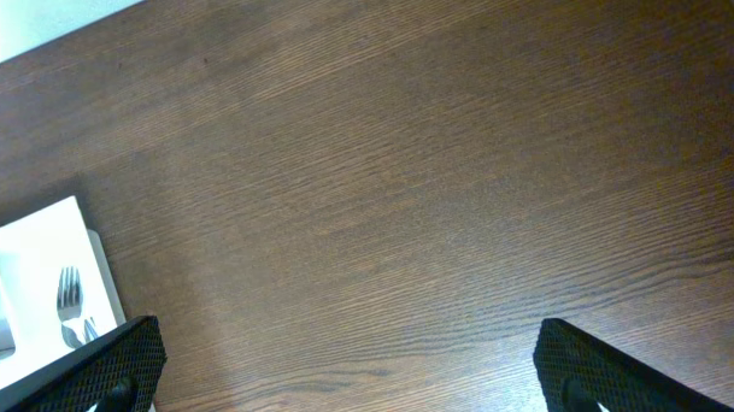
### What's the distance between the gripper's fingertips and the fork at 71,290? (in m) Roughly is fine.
The fingertips are 0.37 m from the fork at 71,290.

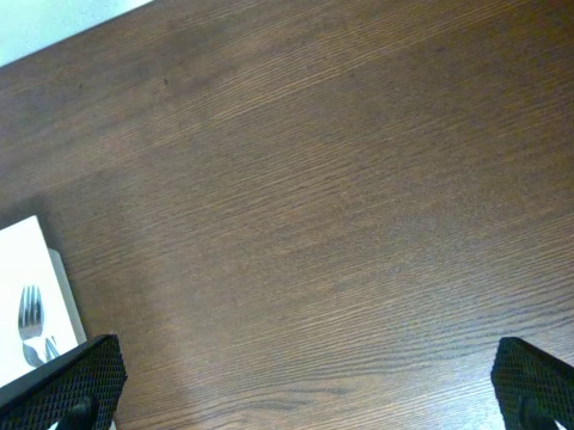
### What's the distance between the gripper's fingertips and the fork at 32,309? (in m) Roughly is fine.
The fingertips are 0.37 m from the fork at 32,309.

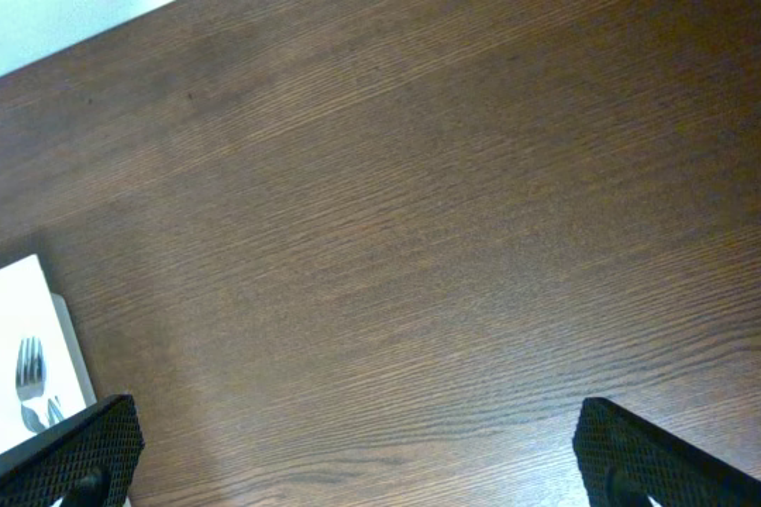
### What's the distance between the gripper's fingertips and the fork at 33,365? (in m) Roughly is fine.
The fingertips are 0.37 m from the fork at 33,365.

